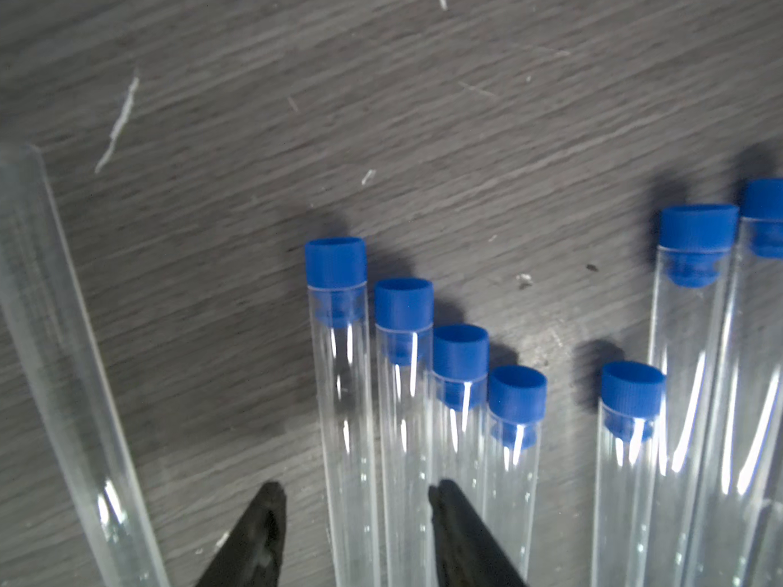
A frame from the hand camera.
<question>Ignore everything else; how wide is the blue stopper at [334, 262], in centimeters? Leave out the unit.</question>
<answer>1.4</answer>
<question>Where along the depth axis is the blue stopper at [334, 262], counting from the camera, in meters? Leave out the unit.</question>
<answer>0.089</answer>
